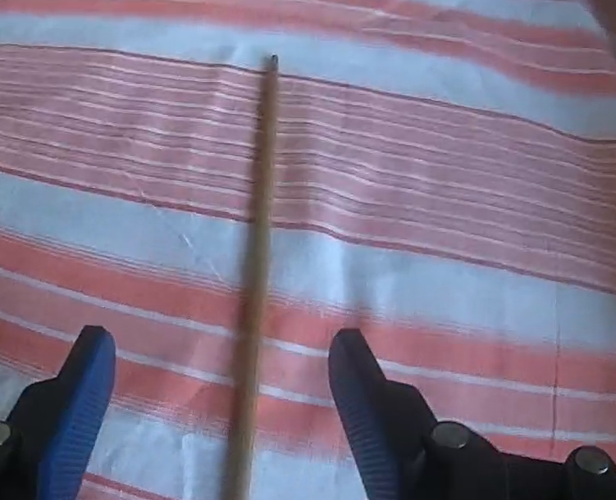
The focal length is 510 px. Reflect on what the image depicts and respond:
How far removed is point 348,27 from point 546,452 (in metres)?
0.222

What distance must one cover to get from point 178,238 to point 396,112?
11.5 centimetres

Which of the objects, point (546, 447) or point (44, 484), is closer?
point (44, 484)

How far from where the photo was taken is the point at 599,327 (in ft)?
0.610

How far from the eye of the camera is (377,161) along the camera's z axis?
0.214 metres

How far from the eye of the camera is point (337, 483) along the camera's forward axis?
0.157 meters

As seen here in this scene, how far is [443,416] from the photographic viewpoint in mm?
169

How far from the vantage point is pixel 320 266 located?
0.191 meters

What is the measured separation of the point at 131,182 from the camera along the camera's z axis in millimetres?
200

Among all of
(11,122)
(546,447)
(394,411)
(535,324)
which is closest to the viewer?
(394,411)

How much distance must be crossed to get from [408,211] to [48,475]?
168mm

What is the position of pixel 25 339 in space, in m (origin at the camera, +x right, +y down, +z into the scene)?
(-0.104, 0.036, 0.166)

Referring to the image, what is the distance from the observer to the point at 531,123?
0.752ft

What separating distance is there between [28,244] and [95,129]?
0.064 m

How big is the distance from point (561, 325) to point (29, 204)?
0.747 ft

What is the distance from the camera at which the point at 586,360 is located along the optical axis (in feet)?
0.590

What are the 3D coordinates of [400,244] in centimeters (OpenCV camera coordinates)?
(3.7, -0.2, 19.7)

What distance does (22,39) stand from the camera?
23.4 cm

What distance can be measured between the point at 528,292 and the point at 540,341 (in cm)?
2.1

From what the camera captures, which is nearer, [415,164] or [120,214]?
[120,214]

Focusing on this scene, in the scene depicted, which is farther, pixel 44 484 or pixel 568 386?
pixel 568 386

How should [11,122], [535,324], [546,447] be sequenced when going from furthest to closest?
[11,122] > [535,324] > [546,447]

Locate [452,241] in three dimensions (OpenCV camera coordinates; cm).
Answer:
(5.9, -0.3, 19.9)
